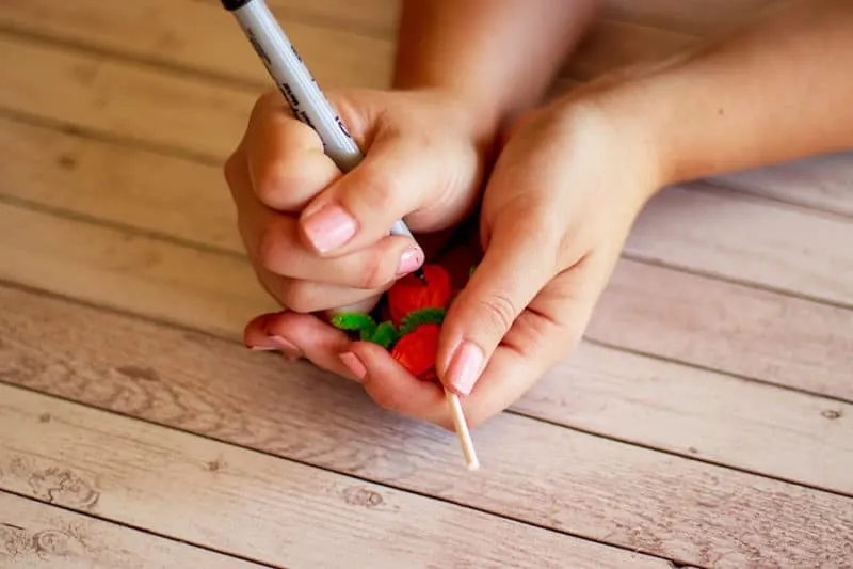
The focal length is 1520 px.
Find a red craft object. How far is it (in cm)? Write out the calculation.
Pixel: (419, 293)
Endpoints: (388, 309), (449, 277)
Apparent size = √((449 − 388)² + (309 − 277)²) = 69 px
Actual size ≈ 2.0 cm
Distance from the camera = focal length × actual size / apparent size = 1520 × 2.0 / 69 = 44.1 cm
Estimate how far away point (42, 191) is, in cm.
50.2
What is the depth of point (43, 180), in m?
0.51
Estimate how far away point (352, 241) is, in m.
0.40
